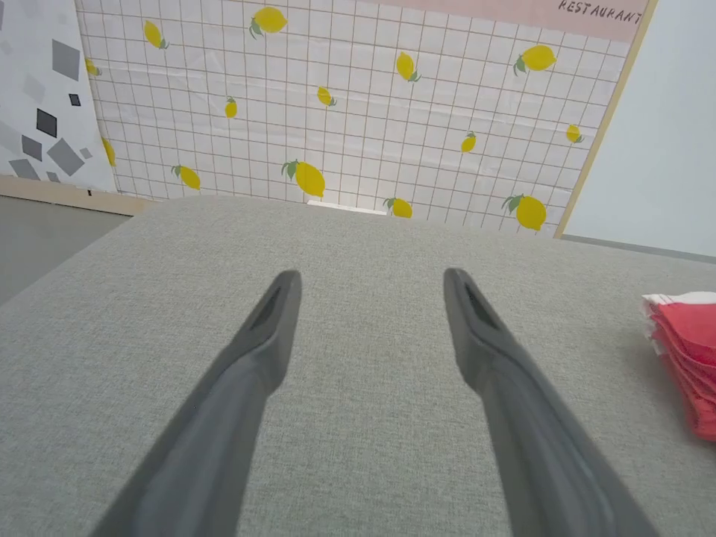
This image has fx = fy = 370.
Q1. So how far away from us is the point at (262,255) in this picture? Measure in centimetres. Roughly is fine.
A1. Roughly 35cm

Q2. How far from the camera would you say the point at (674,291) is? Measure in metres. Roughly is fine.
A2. Roughly 0.37m

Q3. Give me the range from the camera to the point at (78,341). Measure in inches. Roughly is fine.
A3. Roughly 10in

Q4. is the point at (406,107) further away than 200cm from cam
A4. Nope

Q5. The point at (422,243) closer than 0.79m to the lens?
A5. Yep

